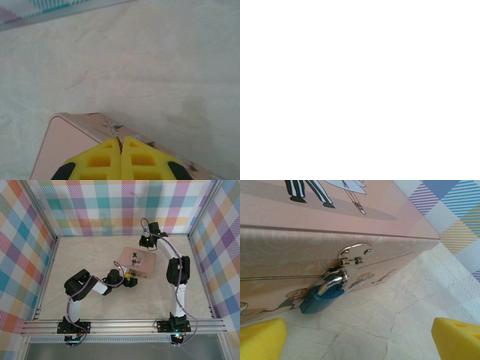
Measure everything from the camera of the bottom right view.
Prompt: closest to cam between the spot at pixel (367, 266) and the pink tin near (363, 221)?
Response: the pink tin near (363, 221)

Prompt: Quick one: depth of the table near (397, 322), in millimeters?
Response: 171 mm

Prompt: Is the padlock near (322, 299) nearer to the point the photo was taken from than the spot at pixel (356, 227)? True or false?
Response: false

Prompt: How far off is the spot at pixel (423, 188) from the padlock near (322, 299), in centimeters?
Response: 56.7 cm

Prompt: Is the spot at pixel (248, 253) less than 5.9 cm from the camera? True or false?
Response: true

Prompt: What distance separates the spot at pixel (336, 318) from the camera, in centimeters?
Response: 13.3 cm

